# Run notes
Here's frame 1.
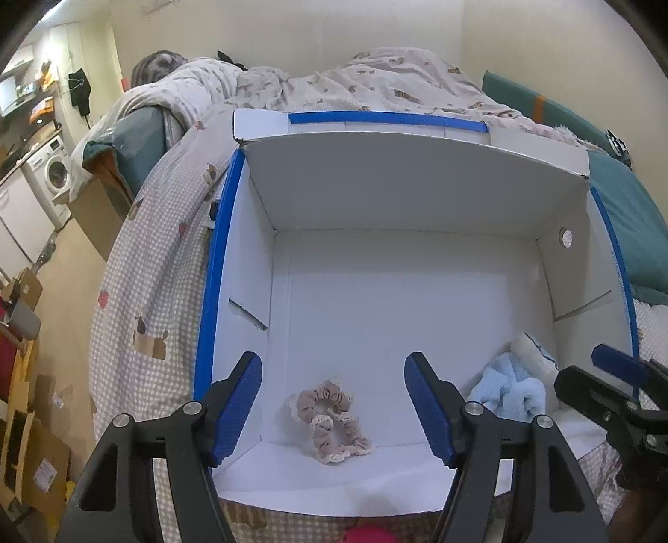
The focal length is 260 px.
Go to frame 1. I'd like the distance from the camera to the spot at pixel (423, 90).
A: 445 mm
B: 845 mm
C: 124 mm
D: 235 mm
B

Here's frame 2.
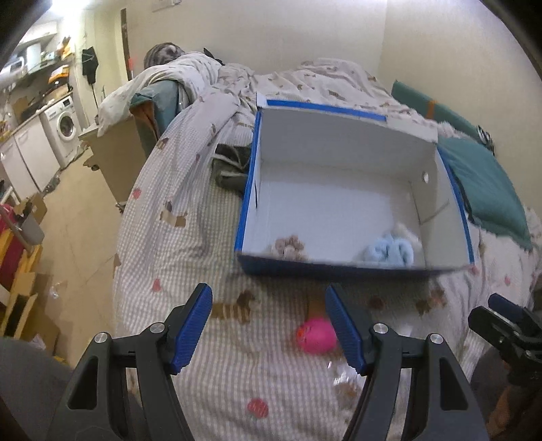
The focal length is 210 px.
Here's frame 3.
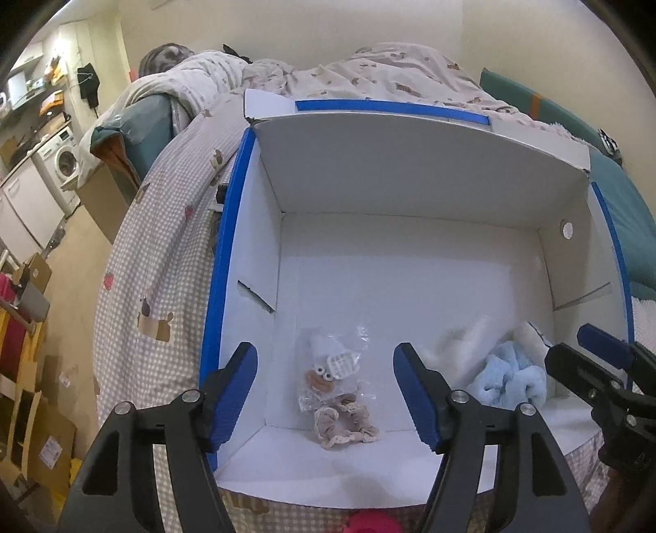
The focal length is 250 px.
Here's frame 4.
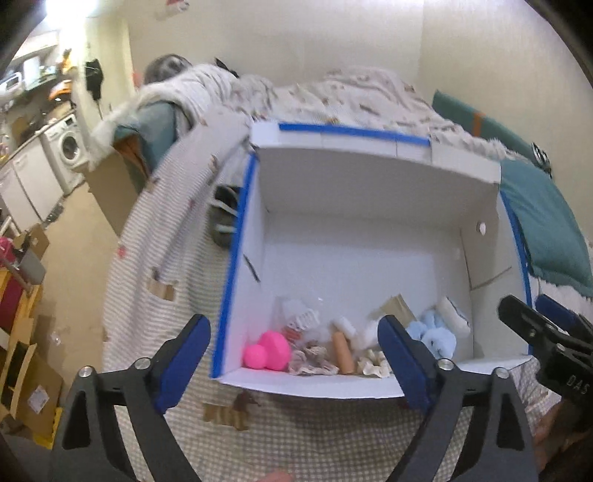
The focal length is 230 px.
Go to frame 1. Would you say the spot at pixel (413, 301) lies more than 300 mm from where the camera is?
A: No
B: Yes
A

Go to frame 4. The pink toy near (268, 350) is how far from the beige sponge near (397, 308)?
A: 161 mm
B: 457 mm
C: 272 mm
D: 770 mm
A

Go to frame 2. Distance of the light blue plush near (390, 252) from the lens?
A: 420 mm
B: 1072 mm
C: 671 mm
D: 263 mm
D

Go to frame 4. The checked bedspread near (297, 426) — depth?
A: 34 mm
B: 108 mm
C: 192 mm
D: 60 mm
C

